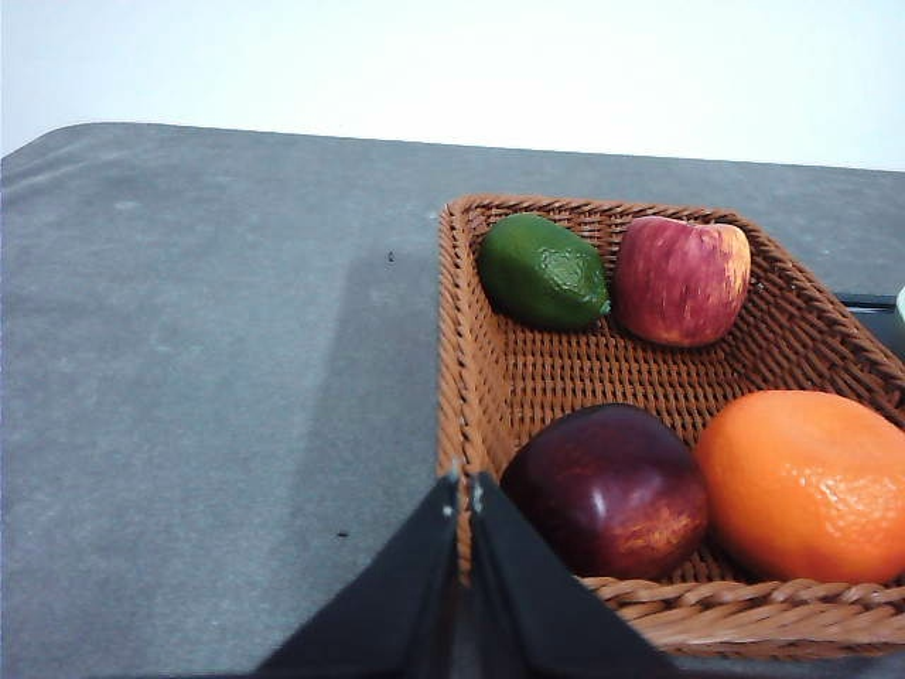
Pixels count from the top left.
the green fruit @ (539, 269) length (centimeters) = 8.0
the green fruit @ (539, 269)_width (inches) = 2.2
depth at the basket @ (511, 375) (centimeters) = 33.6
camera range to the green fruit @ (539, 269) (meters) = 0.348
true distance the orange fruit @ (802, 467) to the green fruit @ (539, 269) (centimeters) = 17.4
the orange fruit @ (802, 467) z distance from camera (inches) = 8.3
